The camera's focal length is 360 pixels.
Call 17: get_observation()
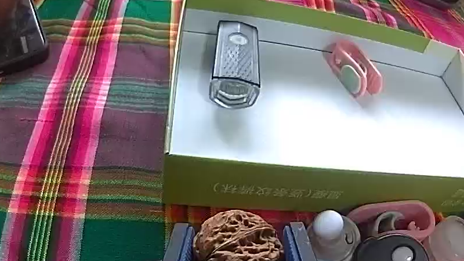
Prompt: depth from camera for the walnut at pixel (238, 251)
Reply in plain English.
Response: Close to 0.105m.

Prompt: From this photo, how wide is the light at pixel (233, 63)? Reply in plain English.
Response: Around 0.026m, I'd say.

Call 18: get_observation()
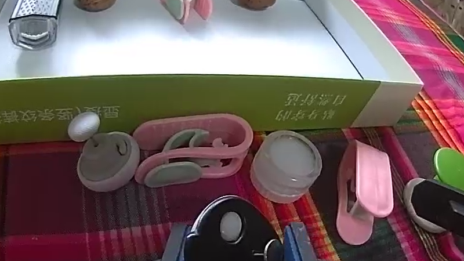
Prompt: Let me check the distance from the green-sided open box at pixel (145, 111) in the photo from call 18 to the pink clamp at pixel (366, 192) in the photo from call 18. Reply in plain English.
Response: ~0.093m

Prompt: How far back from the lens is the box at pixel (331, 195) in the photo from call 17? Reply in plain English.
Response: 0.157m from the camera.

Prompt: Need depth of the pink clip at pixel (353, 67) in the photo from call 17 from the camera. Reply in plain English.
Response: That's 0.234m.

